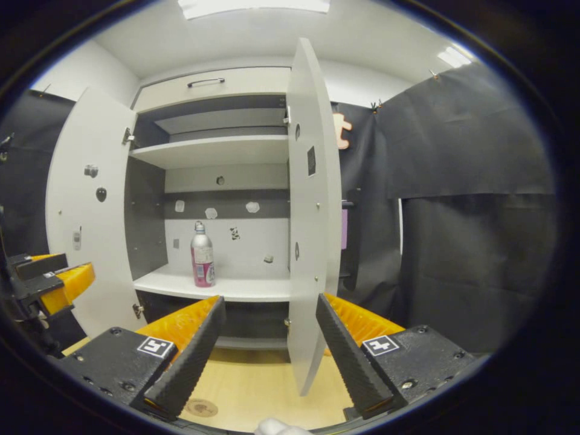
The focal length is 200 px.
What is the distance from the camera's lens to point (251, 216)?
0.641 meters

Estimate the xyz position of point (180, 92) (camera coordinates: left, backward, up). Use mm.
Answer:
(296, -377, 419)

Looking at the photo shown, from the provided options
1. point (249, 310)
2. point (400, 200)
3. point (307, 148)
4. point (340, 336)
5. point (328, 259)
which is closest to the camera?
point (340, 336)

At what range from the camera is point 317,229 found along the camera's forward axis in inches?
9.54

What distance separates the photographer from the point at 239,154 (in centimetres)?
54.1

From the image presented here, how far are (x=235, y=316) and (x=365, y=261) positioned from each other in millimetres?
801

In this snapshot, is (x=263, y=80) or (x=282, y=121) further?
(x=282, y=121)

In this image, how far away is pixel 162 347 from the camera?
0.175 ft

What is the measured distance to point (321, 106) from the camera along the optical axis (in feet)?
0.645

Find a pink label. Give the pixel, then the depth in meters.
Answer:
[203, 268], 0.483 meters

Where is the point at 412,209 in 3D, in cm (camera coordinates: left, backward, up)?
(-62.8, -84.6, 5.0)

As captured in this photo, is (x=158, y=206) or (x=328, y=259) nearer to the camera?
(x=328, y=259)

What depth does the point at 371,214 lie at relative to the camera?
1064 millimetres

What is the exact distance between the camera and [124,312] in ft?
1.023

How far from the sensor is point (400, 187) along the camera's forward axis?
91.2 cm

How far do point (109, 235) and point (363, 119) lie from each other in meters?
1.410

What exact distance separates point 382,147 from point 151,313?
1.462 m

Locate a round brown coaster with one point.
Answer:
[203, 407]

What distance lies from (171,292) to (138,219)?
268mm
